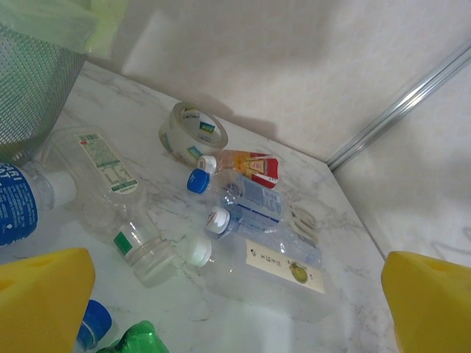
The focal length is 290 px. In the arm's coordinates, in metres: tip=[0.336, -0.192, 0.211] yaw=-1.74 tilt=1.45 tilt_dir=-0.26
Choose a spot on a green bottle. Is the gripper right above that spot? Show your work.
Green bottle: pixel (135, 340)
Spot straight below the gripper: below the picture
Offset right in the picture: about 0.021 m
Offset up in the picture: about 0.028 m
Picture right, in the arm's axes = (cos(yaw), sin(yaw)) = (cos(-1.74), sin(-1.74)) = (-0.168, -0.986)
Picture up, in the arm's axes = (-sin(yaw), cos(yaw)) = (0.986, -0.168)
Move = offset right * picture right + offset up * picture up = 0.021 * (-0.168, -0.986) + 0.028 * (0.986, -0.168) = (0.024, -0.025) m
New position = tip + move = (0.336, -0.192) + (0.024, -0.025) = (0.360, -0.217) m
Distance to move = sqrt(0.024^2 + (-0.025)^2) = 0.035 m
Lined up (within 0.02 m)? 0.035 >= 0.02, so no
